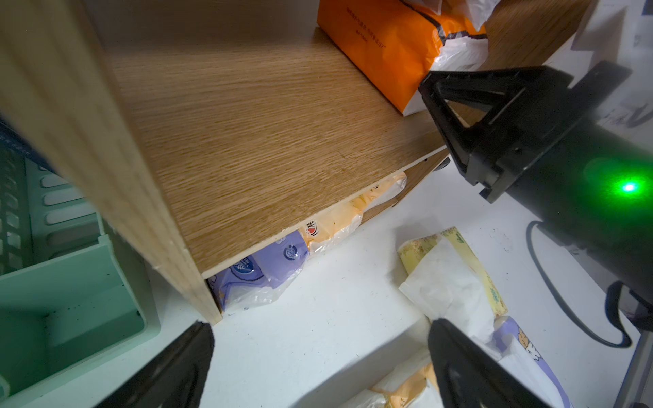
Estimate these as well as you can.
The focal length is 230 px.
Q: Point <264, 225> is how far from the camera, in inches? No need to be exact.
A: About 5 inches.
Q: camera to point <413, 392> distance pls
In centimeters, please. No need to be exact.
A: About 23 centimeters.
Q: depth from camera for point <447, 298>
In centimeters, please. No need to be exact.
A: About 28 centimeters.
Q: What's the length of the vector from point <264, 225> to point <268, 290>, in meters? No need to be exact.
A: About 0.11 meters.
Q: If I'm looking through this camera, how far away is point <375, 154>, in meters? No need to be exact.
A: About 0.19 meters.
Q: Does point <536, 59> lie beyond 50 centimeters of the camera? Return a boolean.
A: False
